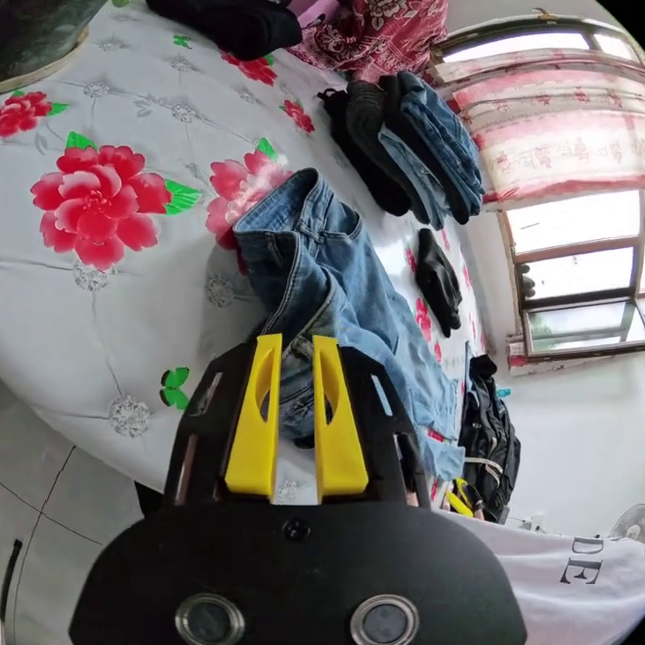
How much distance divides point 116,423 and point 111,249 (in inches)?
5.89

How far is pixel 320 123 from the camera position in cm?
46.9

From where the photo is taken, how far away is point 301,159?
0.390m

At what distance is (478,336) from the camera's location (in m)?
1.937

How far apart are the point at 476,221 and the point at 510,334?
146.1cm

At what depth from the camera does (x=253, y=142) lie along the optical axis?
30.9 cm

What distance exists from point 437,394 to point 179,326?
0.747 m

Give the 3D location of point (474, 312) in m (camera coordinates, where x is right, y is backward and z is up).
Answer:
(1.256, -1.847, 0.092)

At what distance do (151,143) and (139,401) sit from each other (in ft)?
0.902

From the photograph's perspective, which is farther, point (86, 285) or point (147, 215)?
point (147, 215)

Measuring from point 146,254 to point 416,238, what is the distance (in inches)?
33.21

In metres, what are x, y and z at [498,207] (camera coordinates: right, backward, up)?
(1.367, -1.541, 0.891)

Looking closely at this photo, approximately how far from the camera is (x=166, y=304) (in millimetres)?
198

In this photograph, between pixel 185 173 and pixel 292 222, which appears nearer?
pixel 185 173

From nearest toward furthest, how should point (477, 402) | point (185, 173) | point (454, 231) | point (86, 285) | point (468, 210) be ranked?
point (86, 285) < point (185, 173) < point (468, 210) < point (477, 402) < point (454, 231)

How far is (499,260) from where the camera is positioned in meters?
1.889

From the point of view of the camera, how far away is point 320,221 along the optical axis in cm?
36.2

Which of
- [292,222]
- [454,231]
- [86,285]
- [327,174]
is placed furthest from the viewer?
[454,231]

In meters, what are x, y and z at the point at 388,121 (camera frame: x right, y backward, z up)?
(0.140, -0.398, 0.404)

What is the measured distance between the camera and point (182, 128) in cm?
22.2

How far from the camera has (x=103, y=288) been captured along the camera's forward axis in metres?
0.154

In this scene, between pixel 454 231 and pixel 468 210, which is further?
pixel 454 231

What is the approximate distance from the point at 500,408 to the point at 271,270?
1.552 meters
